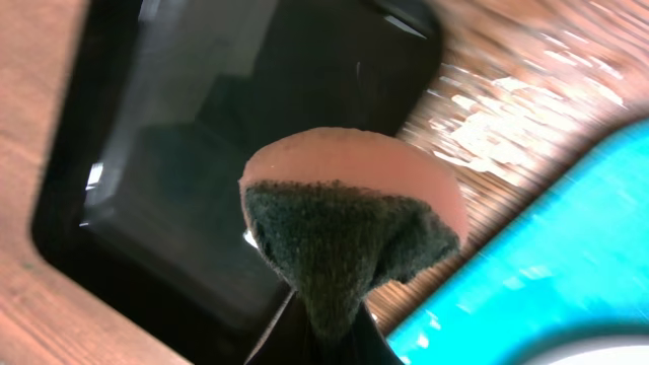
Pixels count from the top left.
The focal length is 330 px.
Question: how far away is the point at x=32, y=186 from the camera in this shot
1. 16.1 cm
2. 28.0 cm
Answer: 2.

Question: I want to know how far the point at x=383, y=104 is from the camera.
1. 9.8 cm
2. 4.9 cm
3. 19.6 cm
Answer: 3.

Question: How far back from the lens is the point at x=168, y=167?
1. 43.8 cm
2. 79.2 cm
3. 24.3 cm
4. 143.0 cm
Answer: 3.

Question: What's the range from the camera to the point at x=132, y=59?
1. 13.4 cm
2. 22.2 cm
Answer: 2.

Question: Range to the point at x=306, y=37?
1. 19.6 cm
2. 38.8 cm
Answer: 1.

